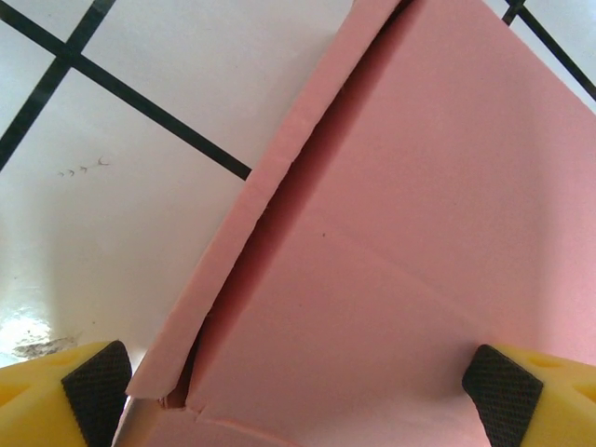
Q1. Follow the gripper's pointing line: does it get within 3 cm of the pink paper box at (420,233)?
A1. No.

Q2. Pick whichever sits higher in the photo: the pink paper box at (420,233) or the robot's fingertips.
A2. The pink paper box at (420,233).

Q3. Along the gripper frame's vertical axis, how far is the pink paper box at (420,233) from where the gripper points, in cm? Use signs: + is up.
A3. 2.7

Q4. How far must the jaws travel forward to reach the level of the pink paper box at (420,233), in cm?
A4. 1.8

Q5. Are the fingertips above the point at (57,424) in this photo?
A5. Yes.

